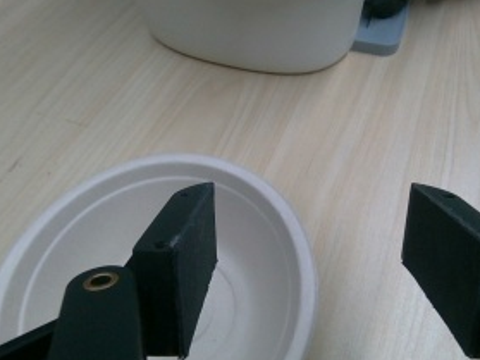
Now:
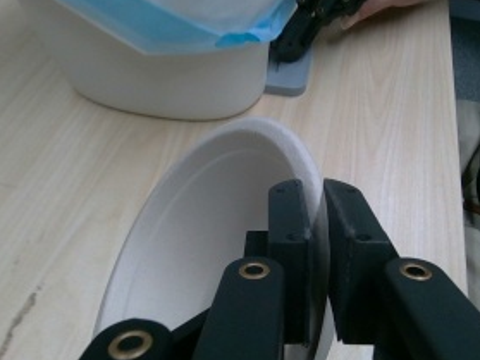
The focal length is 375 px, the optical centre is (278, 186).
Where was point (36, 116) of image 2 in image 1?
[114, 59]
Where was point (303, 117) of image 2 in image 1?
[394, 78]
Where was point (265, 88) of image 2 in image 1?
[354, 44]
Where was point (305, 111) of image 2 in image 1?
[397, 71]
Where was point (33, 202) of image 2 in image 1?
[103, 142]
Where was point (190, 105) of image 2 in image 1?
[271, 54]
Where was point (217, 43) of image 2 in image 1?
out of view
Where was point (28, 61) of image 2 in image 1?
[110, 7]
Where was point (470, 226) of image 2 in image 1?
out of view
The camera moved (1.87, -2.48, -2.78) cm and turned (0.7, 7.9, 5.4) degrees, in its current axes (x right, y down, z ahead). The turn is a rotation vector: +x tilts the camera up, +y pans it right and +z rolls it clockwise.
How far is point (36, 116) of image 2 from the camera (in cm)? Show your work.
Match in image 1: (114, 59)
Lens distortion: small
Without the rotation = (114, 59) rotated by (-0.7, -7.9, -5.4) degrees = (37, 74)
Shift in y = 74 - 116 = -42 px
Pixels from centre = 74 - 186 = -112 px
Depth = (focal length * move down - pixels from centre * move ahead) / shift = (375 * (-2.48) - (-112) * (-2.78)) / (-42) = (-930 - 311.36) / (-42) = -1241.36 / (-42) = 29.6 cm
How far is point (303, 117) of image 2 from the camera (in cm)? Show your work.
Match in image 1: (394, 78)
Lens distortion: small
Without the rotation = (394, 78) rotated by (-0.7, -7.9, -5.4) degrees = (329, 78)
Shift in y = 78 - 117 = -39 px
Pixels from centre = 78 - 186 = -108 px
Depth = (focal length * move down - pixels from centre * move ahead) / shift = (375 * (-2.48) - (-108) * (-2.78)) / (-39) = (-930 - 300.24) / (-39) = -1230.24 / (-39) = 31.5 cm
